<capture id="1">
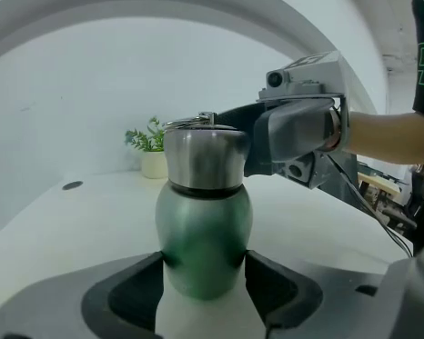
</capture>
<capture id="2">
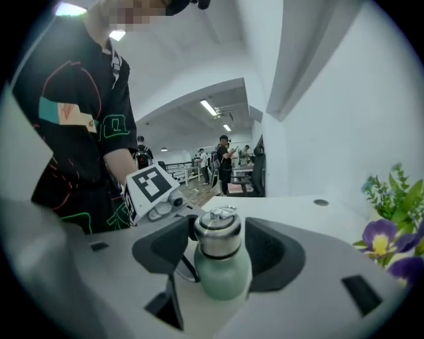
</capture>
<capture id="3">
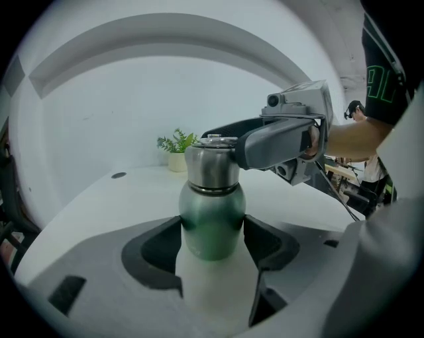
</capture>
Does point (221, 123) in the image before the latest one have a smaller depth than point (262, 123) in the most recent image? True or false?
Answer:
False
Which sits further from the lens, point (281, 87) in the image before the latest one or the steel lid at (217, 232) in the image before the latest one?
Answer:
Point (281, 87) in the image before the latest one
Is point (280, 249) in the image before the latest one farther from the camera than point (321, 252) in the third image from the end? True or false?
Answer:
False
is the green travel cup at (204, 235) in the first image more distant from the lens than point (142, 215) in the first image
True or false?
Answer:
False
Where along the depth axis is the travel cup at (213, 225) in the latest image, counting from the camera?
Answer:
About 3.3 in
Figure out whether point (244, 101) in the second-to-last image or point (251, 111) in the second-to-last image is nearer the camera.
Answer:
Point (251, 111) in the second-to-last image
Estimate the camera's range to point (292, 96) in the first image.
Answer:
About 4.9 in
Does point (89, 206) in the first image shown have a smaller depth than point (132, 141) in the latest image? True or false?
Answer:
True
